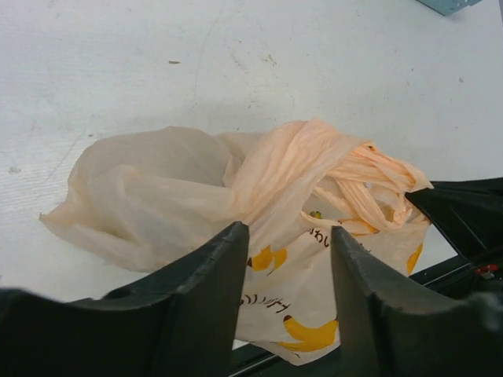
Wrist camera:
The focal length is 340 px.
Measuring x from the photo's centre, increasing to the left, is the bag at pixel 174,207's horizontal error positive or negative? positive
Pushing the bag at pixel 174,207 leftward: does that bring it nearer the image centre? no
